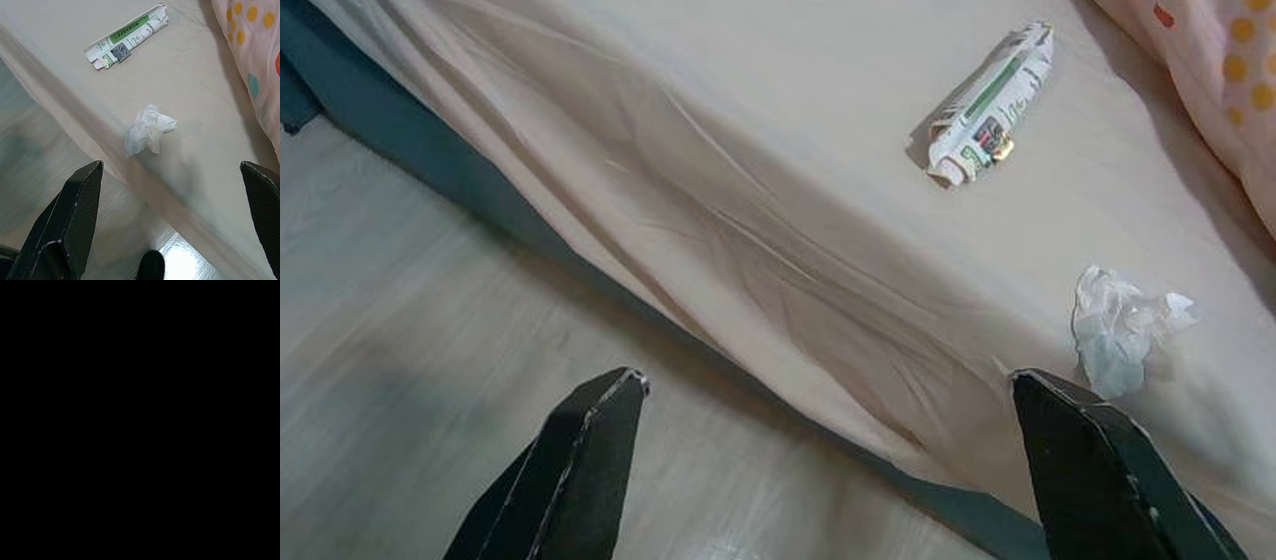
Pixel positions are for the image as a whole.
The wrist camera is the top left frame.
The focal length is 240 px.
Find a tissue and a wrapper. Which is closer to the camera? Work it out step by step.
Tissue: pixel (148, 129), depth ~ 30.6 cm
Wrapper: pixel (128, 37), depth ~ 37.4 cm
Comparison: 30.6 < 37.4
Closer to the camera: tissue
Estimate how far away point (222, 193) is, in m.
0.294
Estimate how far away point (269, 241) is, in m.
0.086
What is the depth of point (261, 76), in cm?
24.9
